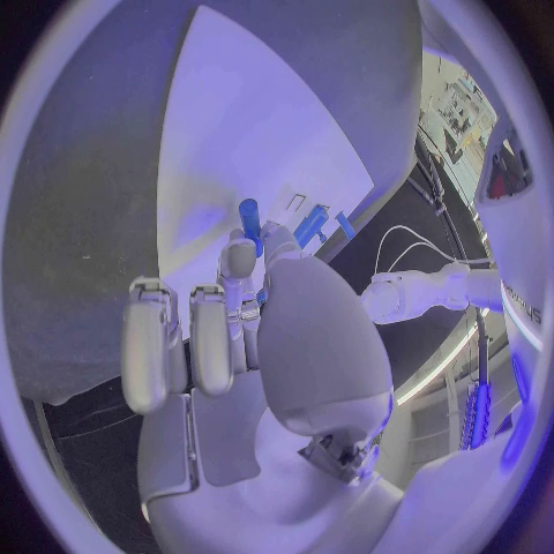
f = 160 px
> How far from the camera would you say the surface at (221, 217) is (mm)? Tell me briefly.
The surface at (221, 217) has a depth from the camera of 126 mm.
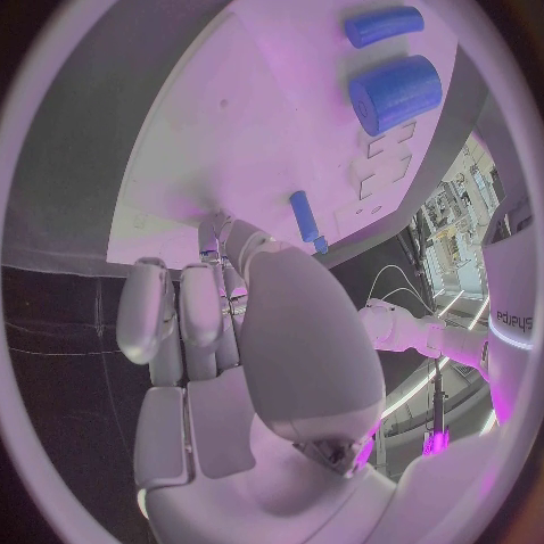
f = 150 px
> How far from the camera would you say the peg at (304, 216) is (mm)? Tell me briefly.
The peg at (304, 216) has a depth from the camera of 135 mm.
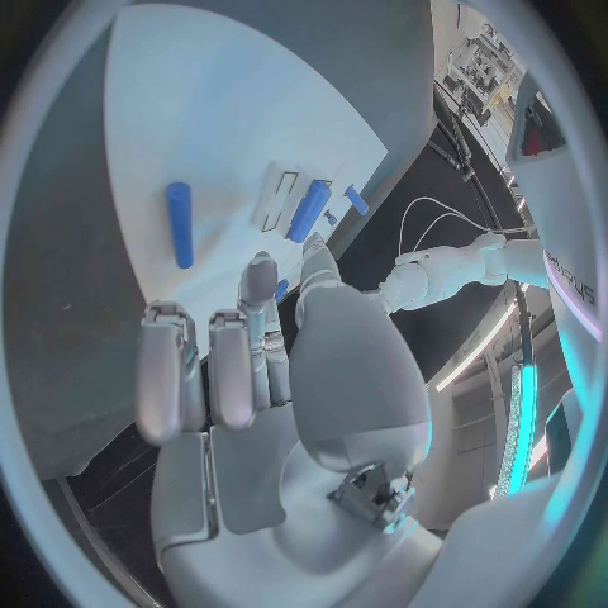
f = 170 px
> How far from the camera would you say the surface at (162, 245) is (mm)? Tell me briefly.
The surface at (162, 245) has a depth from the camera of 95 mm.
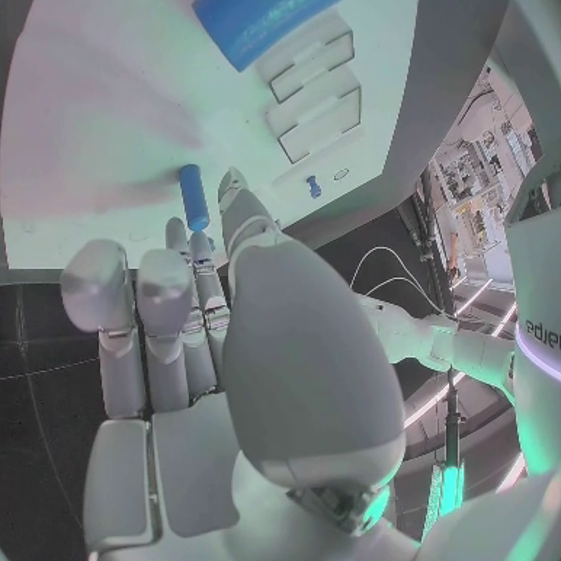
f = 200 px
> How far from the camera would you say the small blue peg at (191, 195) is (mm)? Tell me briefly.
The small blue peg at (191, 195) has a depth from the camera of 122 mm.
